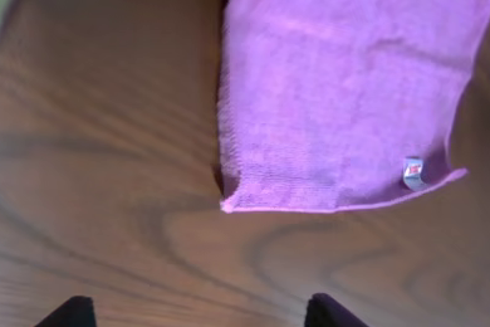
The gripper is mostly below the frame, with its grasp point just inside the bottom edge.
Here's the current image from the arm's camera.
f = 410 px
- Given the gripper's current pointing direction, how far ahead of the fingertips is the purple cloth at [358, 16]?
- 252 millimetres
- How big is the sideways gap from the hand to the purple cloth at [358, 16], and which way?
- 124 millimetres to the right
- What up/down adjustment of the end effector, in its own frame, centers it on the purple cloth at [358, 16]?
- 41 millimetres up
